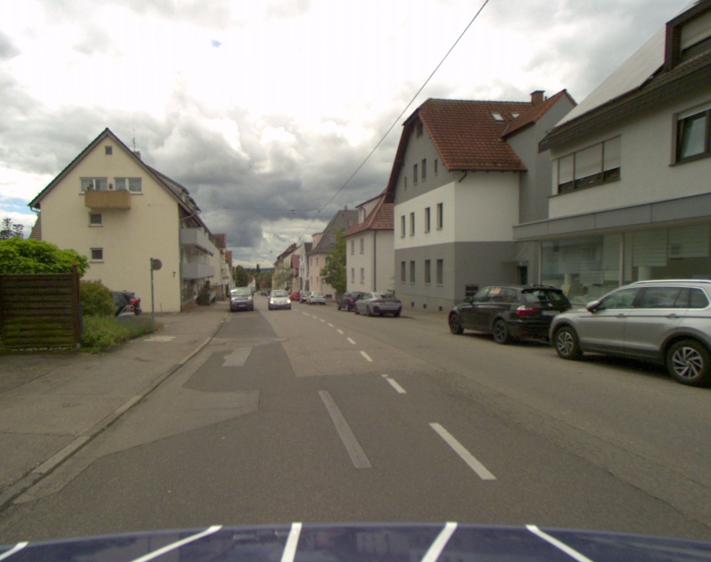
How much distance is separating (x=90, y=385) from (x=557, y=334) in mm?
9471

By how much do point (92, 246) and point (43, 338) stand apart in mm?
25780

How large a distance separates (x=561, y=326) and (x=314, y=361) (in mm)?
5316

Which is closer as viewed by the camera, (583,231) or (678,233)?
(678,233)

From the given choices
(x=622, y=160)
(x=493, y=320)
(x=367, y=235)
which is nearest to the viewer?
(x=493, y=320)

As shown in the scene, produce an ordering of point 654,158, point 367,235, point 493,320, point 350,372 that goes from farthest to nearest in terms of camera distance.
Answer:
1. point 367,235
2. point 654,158
3. point 493,320
4. point 350,372

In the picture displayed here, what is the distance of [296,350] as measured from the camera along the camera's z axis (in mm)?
11942

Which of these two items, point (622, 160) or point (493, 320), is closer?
point (493, 320)

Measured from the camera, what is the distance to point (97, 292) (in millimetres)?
14406

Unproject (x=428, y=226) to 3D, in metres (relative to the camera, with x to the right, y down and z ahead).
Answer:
(4.33, -3.35, 29.62)

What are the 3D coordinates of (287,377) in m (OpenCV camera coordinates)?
(-1.35, 1.86, 8.68)

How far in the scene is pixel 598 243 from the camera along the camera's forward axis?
54.9 ft

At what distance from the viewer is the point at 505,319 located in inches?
498

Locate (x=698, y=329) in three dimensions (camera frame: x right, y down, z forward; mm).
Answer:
(4987, 734, 7468)

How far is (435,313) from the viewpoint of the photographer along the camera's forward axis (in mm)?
27611

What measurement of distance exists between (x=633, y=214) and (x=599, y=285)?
4.03 metres

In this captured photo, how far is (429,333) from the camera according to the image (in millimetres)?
16400

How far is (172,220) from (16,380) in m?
28.0

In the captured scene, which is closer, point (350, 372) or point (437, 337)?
point (350, 372)

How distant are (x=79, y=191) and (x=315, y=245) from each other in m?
44.1

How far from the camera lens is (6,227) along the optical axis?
15.0m

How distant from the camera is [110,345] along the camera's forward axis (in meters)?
10.6

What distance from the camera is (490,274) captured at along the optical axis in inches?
1031
